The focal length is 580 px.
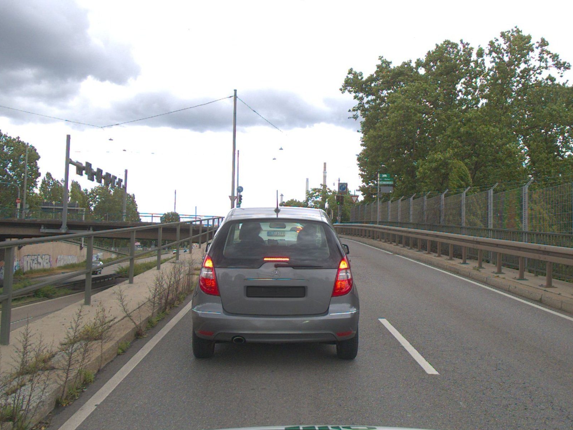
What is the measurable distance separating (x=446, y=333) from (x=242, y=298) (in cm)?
329

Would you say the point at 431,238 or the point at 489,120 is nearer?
the point at 431,238

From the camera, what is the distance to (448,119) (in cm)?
4001

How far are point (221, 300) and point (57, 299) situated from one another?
4651 centimetres

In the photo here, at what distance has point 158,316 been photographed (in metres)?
8.07

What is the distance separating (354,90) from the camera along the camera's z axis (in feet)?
144

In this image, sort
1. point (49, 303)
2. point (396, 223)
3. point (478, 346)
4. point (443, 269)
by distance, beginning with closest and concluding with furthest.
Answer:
point (478, 346), point (443, 269), point (396, 223), point (49, 303)

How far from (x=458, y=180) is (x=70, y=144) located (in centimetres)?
4061

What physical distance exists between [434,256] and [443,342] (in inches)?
504

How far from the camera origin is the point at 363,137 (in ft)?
143

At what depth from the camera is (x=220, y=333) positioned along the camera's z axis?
5596 millimetres

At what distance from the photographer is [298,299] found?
570 centimetres

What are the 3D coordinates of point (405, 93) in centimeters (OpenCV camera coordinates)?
(739, -722, 3583)

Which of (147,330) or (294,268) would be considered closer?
(294,268)

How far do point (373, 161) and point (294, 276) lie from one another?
36761mm

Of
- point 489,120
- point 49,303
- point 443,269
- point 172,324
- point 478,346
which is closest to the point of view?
point 478,346

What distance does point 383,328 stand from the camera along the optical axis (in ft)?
25.7

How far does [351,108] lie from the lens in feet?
144

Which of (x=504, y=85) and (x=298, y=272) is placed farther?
(x=504, y=85)

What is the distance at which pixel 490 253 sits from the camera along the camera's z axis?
16809mm

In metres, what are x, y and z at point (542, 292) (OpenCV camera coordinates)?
(4.76, 1.37, 10.64)

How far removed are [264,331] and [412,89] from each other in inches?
1275

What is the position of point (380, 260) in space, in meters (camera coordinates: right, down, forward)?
(3.11, 1.44, 19.06)
